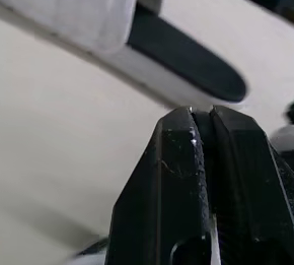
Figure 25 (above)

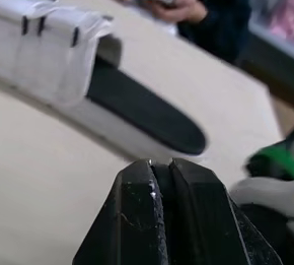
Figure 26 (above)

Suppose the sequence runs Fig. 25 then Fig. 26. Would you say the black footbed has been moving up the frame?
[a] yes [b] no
b
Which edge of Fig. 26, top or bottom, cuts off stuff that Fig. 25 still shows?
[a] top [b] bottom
b
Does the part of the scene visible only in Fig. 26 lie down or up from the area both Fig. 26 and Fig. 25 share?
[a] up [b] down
a
